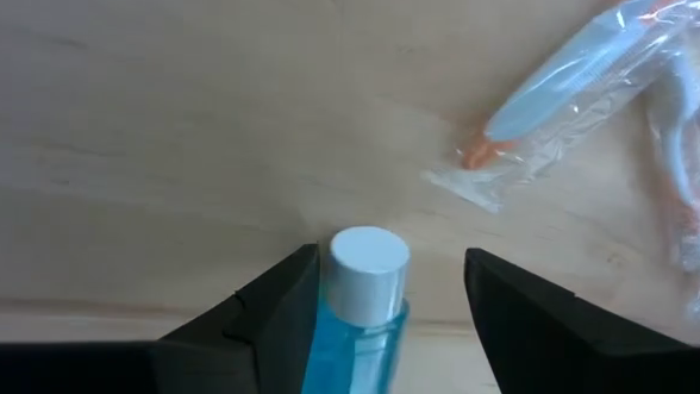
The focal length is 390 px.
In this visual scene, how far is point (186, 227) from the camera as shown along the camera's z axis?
99 mm

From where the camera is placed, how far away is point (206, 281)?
10.9 centimetres

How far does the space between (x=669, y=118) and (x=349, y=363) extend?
0.145 m

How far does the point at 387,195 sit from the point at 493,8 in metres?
0.057

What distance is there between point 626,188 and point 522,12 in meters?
0.095

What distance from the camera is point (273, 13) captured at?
8.2 cm

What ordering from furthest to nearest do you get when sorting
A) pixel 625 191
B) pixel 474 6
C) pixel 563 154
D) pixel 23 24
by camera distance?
pixel 625 191 > pixel 563 154 > pixel 474 6 > pixel 23 24

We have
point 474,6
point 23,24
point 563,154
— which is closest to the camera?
point 23,24

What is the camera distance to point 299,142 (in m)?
0.098

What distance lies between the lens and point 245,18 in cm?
8.1

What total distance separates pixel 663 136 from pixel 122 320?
0.193m

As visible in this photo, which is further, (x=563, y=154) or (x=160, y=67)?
(x=563, y=154)

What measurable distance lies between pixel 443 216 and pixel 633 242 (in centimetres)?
11.1

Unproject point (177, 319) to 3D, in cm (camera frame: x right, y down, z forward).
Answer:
(-5.0, 3.6, 11.2)

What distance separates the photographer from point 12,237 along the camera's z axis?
87 mm

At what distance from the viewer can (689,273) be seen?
20.2cm

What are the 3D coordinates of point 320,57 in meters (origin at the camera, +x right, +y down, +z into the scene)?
(-0.007, -0.032, 0.089)

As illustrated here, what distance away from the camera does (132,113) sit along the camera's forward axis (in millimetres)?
83

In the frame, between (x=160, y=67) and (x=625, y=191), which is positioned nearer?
(x=160, y=67)

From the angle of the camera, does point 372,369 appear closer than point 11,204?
No

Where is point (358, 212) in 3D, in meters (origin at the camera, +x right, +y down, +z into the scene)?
(0.003, 0.005, 0.114)

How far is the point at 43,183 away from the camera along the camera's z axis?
84 millimetres

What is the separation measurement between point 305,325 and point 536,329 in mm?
49
